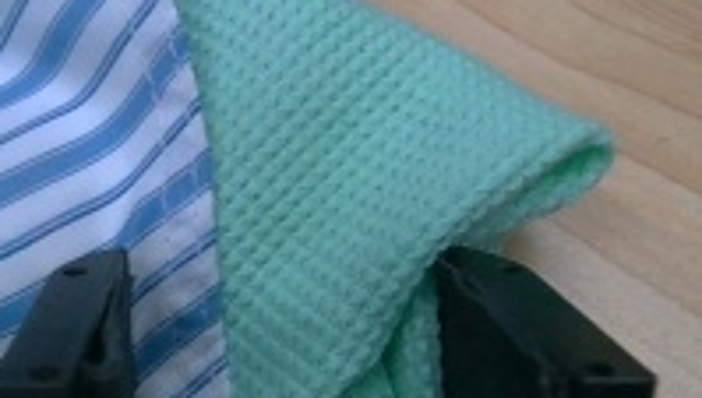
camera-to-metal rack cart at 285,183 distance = No metal rack cart in this image.
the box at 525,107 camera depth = Not in view.
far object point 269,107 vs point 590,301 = Point 590,301.
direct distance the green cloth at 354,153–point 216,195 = 2.0 centimeters.
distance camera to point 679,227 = 13.1 centimeters.
